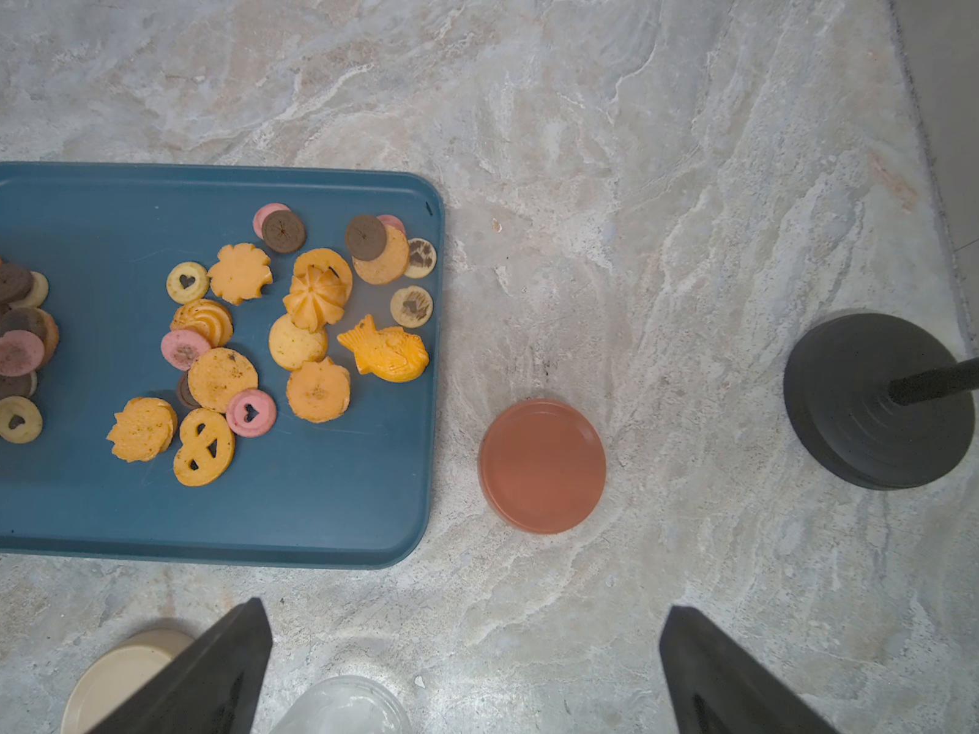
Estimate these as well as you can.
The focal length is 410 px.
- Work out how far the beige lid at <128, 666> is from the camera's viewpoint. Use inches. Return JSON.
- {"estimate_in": 10.2}
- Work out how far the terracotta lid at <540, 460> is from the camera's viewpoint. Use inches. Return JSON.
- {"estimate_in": 10.6}
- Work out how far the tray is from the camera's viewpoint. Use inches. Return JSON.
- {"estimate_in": 11.1}
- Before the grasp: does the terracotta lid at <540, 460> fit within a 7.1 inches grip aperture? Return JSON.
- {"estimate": true}
